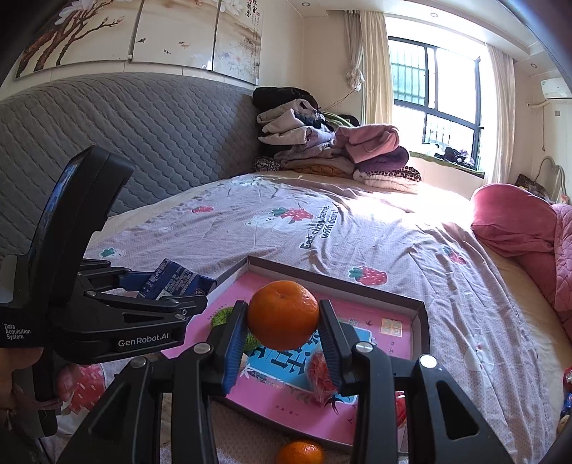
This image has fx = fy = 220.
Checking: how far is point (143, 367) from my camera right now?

5.7 cm.

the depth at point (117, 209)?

58.5 cm.

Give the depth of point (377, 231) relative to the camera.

52.5 cm.

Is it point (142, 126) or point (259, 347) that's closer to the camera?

Point (259, 347).

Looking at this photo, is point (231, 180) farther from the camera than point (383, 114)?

No.

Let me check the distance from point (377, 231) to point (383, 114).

218.4 cm.

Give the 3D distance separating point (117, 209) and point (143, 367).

76.6 cm.

